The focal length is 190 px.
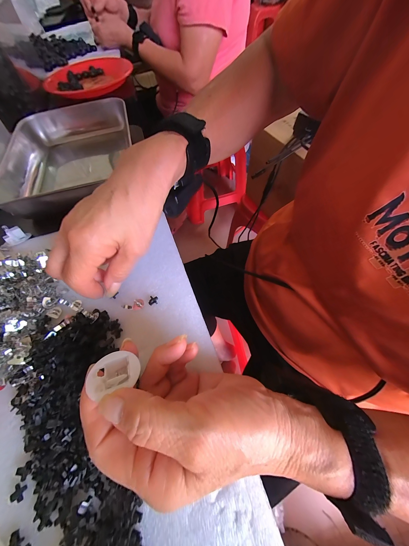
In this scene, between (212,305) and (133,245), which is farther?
(212,305)

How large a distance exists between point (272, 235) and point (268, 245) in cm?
1.8

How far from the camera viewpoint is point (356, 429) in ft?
0.406

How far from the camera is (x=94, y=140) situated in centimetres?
40.0

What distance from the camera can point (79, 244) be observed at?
0.464ft

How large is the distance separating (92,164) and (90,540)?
2.502 ft

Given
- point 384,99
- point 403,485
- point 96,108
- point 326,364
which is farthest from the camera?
point 96,108

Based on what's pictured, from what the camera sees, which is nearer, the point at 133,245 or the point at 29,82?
the point at 133,245

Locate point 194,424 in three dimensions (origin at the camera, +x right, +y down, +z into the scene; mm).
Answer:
(-5, 76, 95)

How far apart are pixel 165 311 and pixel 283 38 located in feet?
0.967

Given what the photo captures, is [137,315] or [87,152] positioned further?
[87,152]

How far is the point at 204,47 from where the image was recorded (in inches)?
21.76

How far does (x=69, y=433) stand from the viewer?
144 mm

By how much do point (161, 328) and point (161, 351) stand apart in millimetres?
51

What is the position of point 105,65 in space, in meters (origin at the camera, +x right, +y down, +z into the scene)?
(-0.297, -0.624, 0.570)

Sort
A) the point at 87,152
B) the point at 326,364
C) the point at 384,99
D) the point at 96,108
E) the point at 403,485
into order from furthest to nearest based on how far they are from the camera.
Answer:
the point at 87,152 > the point at 96,108 > the point at 326,364 > the point at 384,99 > the point at 403,485

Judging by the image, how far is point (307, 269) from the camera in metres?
0.228

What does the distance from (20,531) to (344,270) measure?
0.314 metres

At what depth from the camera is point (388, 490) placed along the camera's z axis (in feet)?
0.354

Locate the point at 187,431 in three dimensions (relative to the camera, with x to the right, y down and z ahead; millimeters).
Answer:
(-9, 78, 93)

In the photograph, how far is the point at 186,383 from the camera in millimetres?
149

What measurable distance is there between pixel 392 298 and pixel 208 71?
32.83 inches

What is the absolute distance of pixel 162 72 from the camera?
1.949 feet
